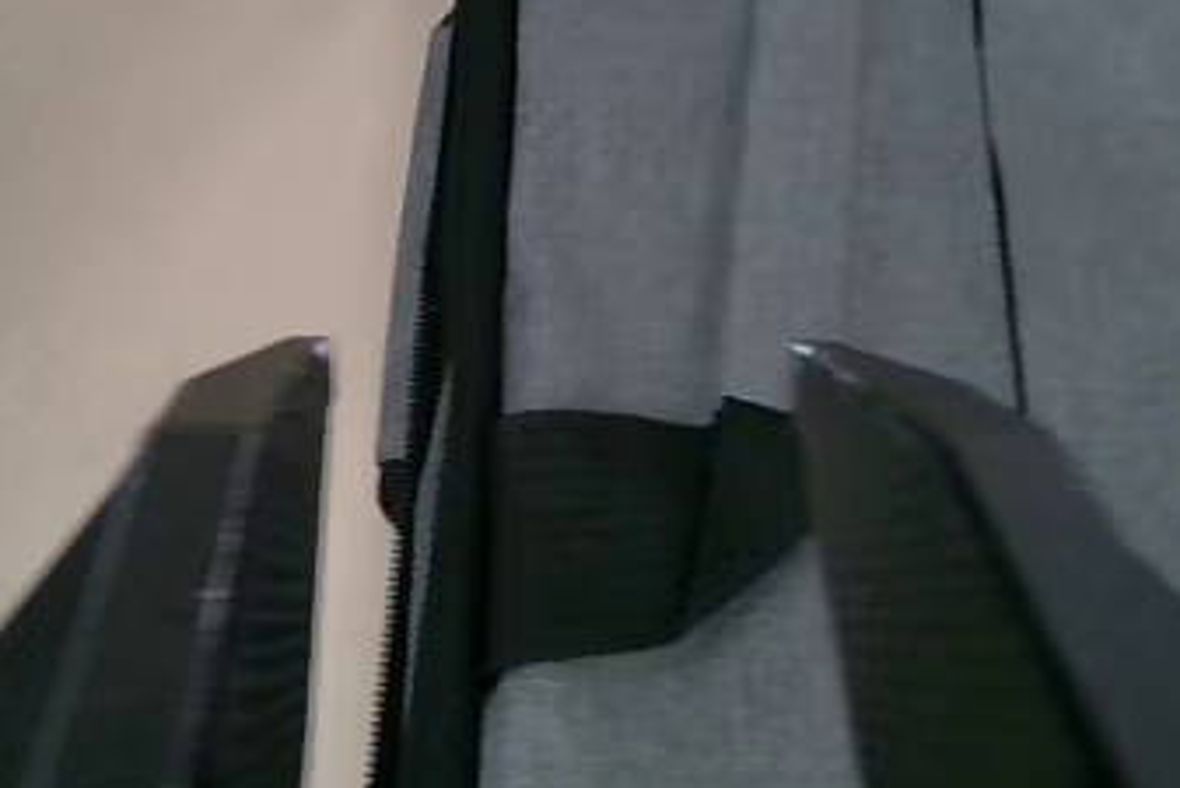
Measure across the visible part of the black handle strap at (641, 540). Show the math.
Real size ≈ 3.3 cm
Edges: (636, 419), (647, 647)
Size in the image = sqrt((647 - 636)^2 + (647 - 419)^2) = 228 px
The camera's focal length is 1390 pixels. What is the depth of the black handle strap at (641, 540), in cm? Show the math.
Distance = focal length * real size / size in the image = 1390 * 3.3 / 228 = 20.1 cm
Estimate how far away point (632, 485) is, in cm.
20.2
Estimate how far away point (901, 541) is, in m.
0.081
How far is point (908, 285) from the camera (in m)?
0.215
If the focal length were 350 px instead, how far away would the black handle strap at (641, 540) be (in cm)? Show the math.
Distance = focal length * real size / size in the image = 350 * 3.3 / 228 = 5.1 cm
